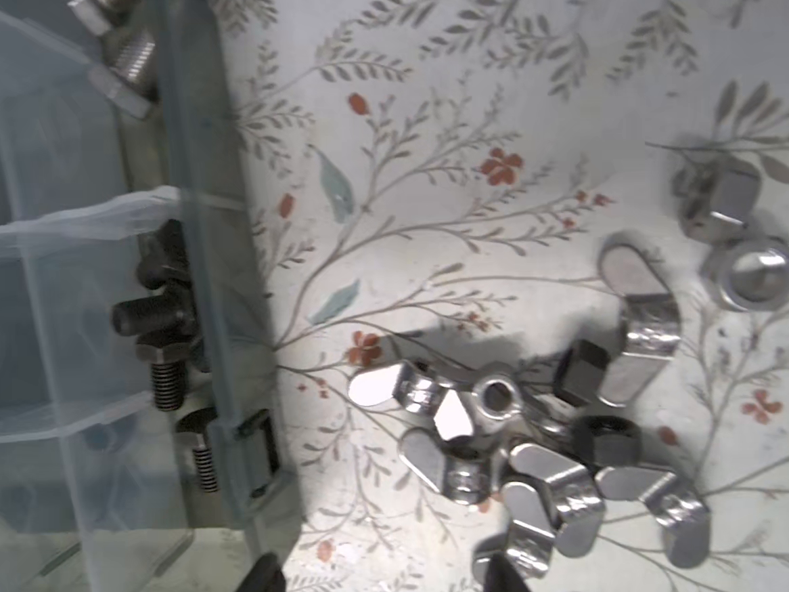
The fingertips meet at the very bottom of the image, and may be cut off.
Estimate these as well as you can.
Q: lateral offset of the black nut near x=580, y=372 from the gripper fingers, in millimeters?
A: Should be 72 mm to the right.
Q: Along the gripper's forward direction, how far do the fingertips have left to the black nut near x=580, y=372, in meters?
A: 0.075 m from the fingertips.
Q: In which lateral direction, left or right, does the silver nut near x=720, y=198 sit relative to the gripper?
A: Confirmed: right.
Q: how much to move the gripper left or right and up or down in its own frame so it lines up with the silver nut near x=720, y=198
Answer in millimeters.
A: Move the gripper 108 mm to the right and 55 mm up.
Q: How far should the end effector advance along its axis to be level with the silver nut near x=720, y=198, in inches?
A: 3.2 in forward.
